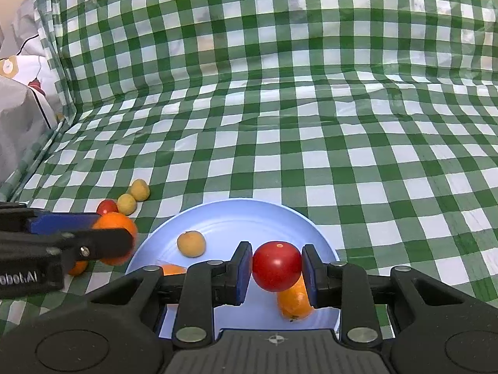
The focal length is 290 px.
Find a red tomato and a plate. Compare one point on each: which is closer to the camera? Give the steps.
Red tomato: pixel (276, 262), depth ≈ 12.6 cm
Plate: pixel (229, 222), depth ≈ 29.9 cm
Depths: 12.6 < 29.9
Closer: red tomato
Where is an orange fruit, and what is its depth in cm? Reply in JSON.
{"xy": [112, 220], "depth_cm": 17.1}
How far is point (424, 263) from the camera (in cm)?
25.1
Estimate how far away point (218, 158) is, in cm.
39.0
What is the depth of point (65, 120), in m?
0.512
